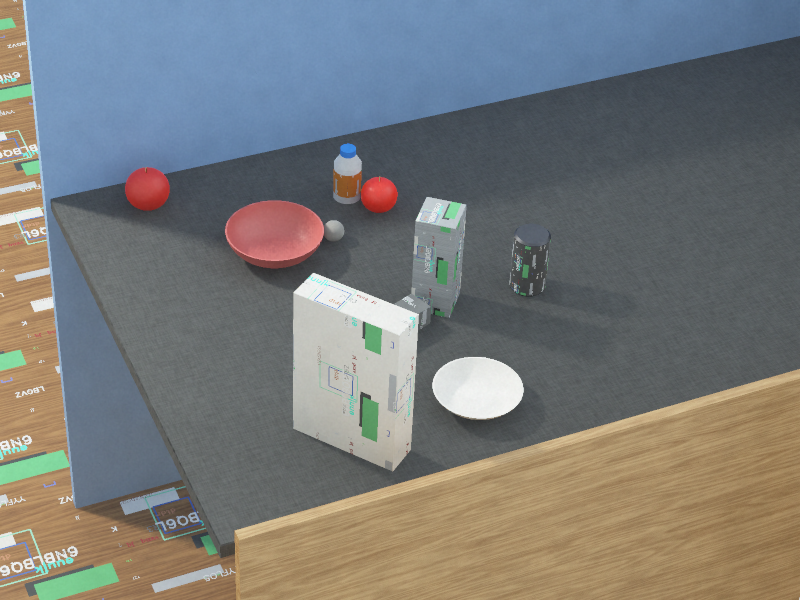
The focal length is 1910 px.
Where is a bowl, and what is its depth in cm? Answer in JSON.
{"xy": [274, 233], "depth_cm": 356.5}
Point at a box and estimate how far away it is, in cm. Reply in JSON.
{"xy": [353, 370], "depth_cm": 301.3}
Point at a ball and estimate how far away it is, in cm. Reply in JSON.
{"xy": [333, 230], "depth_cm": 353.4}
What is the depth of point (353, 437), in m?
3.104
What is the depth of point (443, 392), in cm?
323.4
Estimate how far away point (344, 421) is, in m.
3.093
